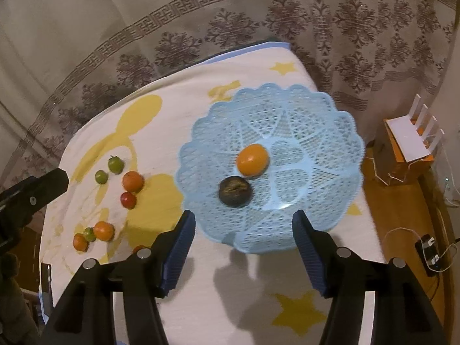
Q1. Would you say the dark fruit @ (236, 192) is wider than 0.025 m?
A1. Yes.

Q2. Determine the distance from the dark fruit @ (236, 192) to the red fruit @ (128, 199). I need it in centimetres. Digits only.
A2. 19.9

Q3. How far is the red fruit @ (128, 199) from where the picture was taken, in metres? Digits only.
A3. 0.294

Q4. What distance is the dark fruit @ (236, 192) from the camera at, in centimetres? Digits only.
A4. 22.8

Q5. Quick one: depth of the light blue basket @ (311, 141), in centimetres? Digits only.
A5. 25.3

